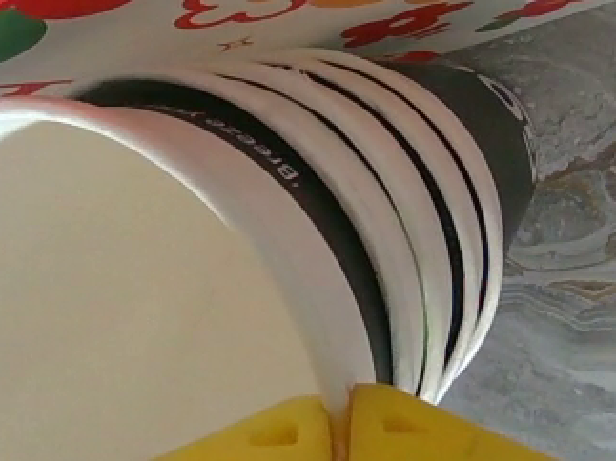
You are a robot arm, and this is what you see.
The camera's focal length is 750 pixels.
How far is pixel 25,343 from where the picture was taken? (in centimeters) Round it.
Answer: Around 14 centimeters.
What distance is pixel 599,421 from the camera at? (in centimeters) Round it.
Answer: 26 centimeters from the camera.
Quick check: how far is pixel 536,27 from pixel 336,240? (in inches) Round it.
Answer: Around 7 inches, point to point.
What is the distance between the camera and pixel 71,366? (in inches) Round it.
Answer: Roughly 6 inches from the viewpoint.
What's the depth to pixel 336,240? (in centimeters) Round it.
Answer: 10 centimeters, roughly.
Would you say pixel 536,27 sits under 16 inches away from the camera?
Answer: Yes
